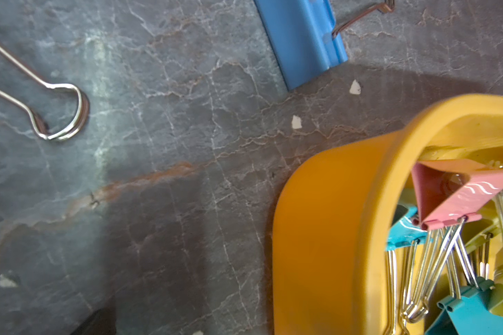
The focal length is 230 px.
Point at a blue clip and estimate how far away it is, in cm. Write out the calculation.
Pixel: (295, 11)
Opposite edges: (269, 37), (332, 13)
Size in pixels = √((332 - 269)² + (37 - 13)²) = 67 px
Real size ≈ 3.2 cm
Depth = focal length · real size / size in pixels = 230 · 3.2 / 67 = 11.0 cm
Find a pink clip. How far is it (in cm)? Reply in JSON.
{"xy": [457, 186], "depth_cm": 10.8}
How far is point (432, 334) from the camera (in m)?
0.161
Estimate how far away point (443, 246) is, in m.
0.157
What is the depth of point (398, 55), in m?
0.154
